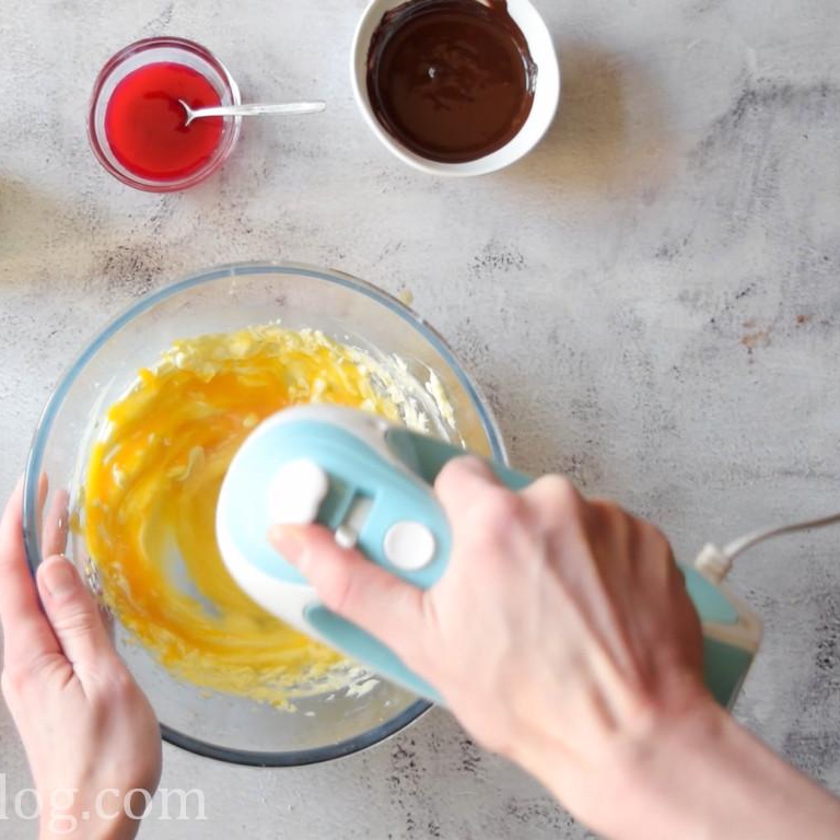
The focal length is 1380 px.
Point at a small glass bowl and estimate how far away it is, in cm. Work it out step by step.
Position in the image: (144, 60)
Endpoints: (121, 183), (194, 44)
Size in pixels = sqrt((194 - 121)^2 + (183 - 44)^2) = 157 px
True size: about 7.6 cm
Depth = focal length * true size / size in pixels = 1380 * 7.6 / 157 = 66.8 cm
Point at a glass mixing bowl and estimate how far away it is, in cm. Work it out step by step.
Position in the image: (117, 375)
Endpoints: (247, 264), (252, 761)
Size in pixels = sqrt((252 - 247)^2 + (761 - 264)^2) = 497 px
True size: about 22.6 cm
Depth = focal length * true size / size in pixels = 1380 * 22.6 / 497 = 62.8 cm
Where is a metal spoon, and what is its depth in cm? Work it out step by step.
Position in the image: (248, 111)
Endpoints: (183, 111), (326, 105)
Size in pixels = sqrt((326 - 183)^2 + (111 - 105)^2) = 143 px
True size: about 6.9 cm
Depth = focal length * true size / size in pixels = 1380 * 6.9 / 143 = 66.6 cm
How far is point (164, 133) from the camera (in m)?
0.68
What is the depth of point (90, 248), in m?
0.68
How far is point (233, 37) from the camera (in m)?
0.69
